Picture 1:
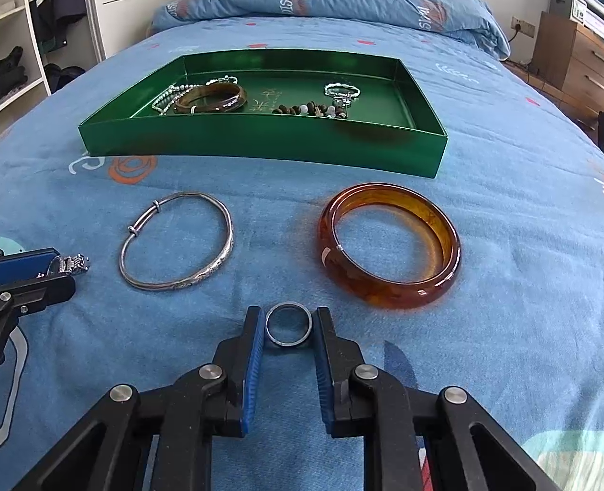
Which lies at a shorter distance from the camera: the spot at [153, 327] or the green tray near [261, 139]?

the spot at [153, 327]

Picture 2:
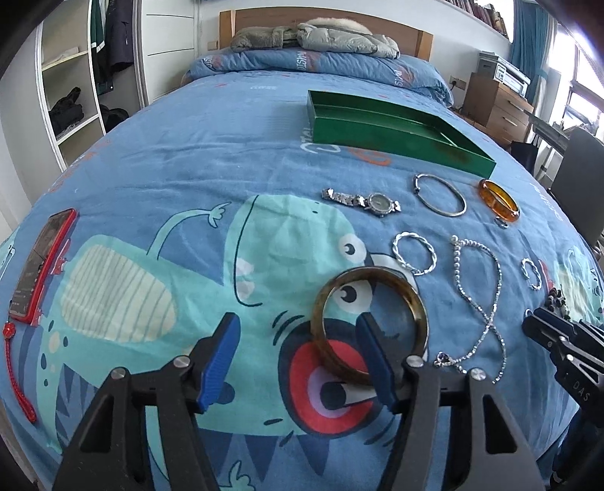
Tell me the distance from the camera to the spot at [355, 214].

~187 millimetres

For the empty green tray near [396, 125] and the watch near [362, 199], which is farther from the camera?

the empty green tray

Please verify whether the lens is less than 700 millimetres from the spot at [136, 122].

yes

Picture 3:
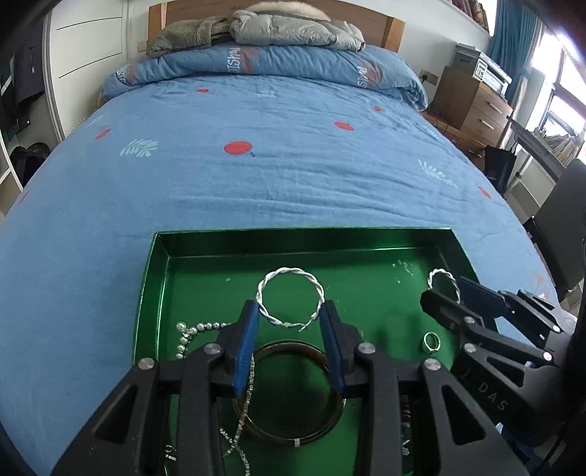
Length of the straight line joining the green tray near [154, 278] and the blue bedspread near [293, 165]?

~226 millimetres

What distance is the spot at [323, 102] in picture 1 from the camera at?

~268 millimetres

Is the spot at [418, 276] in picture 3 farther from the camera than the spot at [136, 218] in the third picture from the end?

yes

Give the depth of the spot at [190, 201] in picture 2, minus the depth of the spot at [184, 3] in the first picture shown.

-692 millimetres

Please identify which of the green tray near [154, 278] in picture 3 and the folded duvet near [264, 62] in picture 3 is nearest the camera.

the green tray

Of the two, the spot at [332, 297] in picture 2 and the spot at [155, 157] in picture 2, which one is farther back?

the spot at [155, 157] in picture 2

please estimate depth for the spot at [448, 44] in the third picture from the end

~715 millimetres

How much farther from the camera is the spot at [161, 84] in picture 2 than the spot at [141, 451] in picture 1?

899 millimetres

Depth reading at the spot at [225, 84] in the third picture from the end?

~273 millimetres

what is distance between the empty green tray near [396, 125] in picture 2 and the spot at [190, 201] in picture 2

~388 millimetres

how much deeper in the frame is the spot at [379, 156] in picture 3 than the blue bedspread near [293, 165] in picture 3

~65 millimetres

